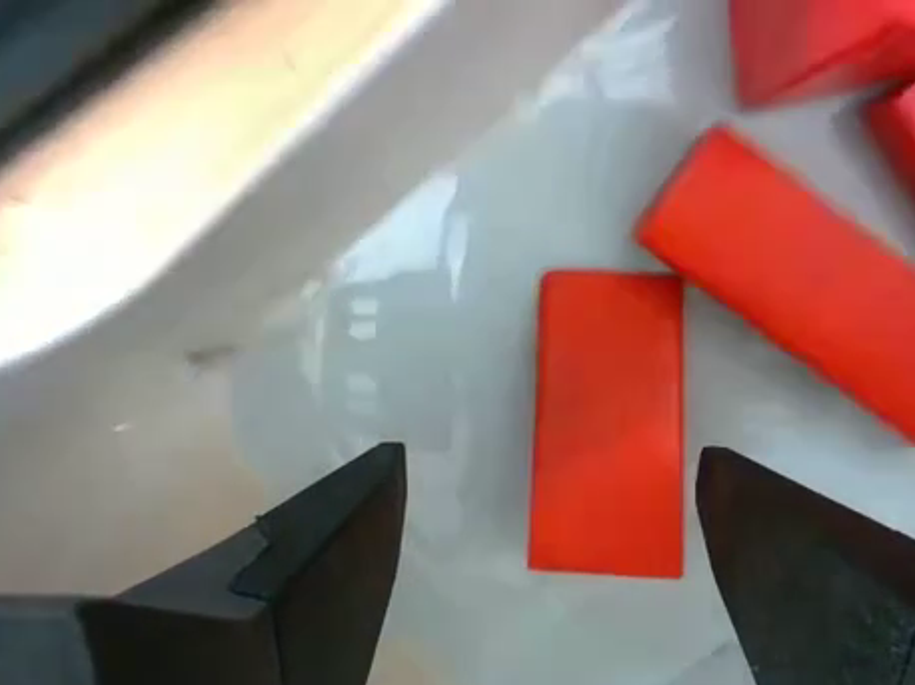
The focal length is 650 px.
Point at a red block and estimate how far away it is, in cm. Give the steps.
Location: (608, 422)
Opposite edges: (605, 272), (605, 574)
Size in the image = 574 - 272 = 302 px
Actual size ≈ 6.3 cm
Depth = focal length * actual size / size in the image = 650 * 6.3 / 302 = 13.6 cm
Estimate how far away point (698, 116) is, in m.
0.139
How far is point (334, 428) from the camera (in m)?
0.158
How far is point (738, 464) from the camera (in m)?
0.096
